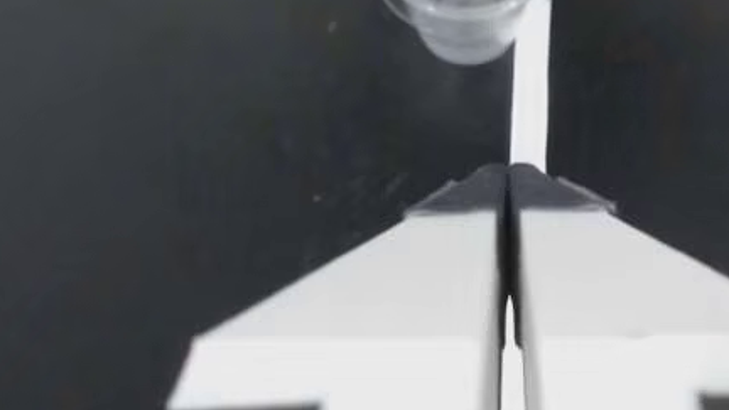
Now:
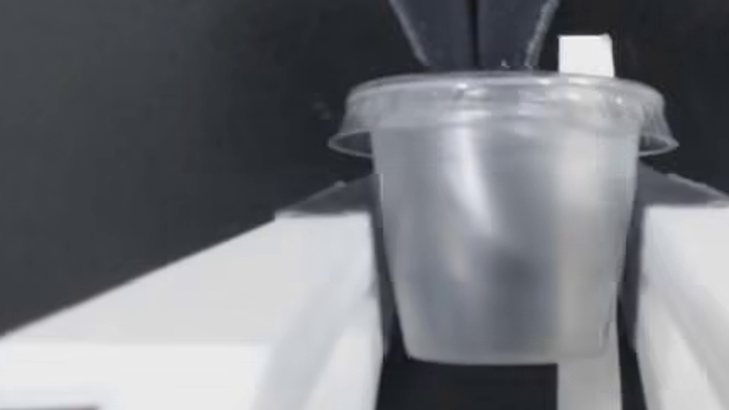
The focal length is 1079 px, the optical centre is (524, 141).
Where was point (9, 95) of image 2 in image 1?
out of view
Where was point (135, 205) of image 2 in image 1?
out of view
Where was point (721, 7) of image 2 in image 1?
out of view
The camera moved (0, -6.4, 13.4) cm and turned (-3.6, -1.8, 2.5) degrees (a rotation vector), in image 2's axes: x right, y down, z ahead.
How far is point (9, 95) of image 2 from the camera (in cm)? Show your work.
In image 1: out of view, so can't triangulate
Estimated depth: about 16.3 cm
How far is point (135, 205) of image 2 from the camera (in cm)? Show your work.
In image 1: out of view, so can't triangulate
Estimated depth: about 15.6 cm
